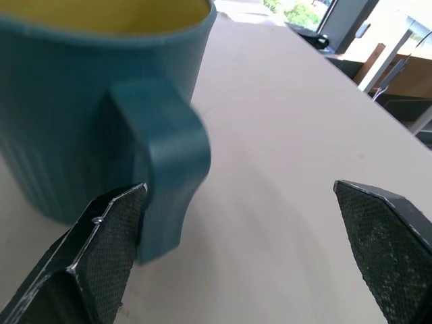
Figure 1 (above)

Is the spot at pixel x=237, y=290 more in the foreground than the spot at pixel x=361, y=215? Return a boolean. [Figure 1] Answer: False
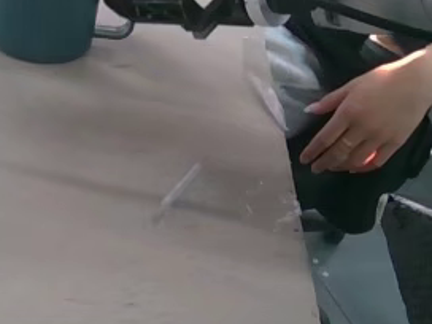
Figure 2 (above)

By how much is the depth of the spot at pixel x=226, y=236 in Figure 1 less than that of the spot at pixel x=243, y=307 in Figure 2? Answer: 15.1 centimeters
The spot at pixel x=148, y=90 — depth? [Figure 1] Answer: 7.5 centimeters
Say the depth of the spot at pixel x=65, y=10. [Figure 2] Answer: 39.3 centimeters
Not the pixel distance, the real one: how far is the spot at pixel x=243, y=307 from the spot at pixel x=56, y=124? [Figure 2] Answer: 15.7 centimeters
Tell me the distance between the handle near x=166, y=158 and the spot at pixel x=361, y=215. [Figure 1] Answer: 6.2 centimeters
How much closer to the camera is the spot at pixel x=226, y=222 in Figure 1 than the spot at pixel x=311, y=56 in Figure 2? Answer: 75.5 centimeters
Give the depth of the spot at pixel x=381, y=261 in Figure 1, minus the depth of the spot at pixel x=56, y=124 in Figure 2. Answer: -28.9 centimeters
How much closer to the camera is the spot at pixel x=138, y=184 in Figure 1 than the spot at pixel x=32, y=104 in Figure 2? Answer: 29.5 centimeters
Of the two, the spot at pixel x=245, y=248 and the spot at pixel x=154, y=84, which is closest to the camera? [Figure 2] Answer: The spot at pixel x=245, y=248
